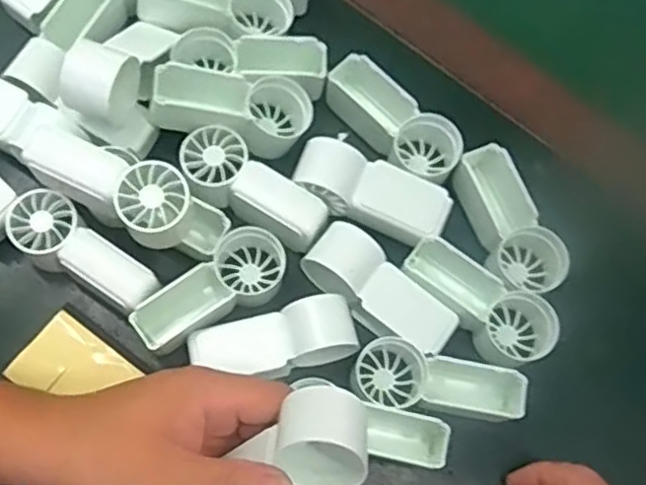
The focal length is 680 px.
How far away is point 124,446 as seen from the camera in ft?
0.91

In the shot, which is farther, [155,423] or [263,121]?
[263,121]

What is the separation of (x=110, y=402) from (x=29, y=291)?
5.39 inches

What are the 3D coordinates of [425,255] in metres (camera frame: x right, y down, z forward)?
(0.062, 0.010, 0.426)

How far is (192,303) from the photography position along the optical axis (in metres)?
0.40

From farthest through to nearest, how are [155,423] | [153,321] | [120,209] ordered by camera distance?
[153,321] > [120,209] > [155,423]

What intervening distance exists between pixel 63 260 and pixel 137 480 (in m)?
0.15

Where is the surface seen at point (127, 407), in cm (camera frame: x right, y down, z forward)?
(-8.6, 7.2, 28.8)

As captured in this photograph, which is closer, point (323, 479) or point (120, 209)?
point (323, 479)

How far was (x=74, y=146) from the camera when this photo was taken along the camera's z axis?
0.37 meters

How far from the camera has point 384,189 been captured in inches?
16.30

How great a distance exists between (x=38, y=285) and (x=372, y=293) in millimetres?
199

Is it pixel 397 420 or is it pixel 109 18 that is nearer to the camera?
pixel 397 420

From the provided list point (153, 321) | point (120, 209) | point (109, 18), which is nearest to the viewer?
point (120, 209)

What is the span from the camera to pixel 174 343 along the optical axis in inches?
14.60

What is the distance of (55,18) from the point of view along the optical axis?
1.393 feet

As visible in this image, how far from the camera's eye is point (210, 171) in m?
0.40

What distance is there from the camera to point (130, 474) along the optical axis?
0.28 metres

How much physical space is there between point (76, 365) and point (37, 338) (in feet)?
0.09

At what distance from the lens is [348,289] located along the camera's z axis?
0.40 meters

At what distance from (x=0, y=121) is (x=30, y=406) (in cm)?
18.6

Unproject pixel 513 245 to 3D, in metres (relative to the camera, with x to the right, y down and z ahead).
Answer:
(0.117, 0.004, 0.436)

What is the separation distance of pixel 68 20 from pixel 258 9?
12.1 centimetres
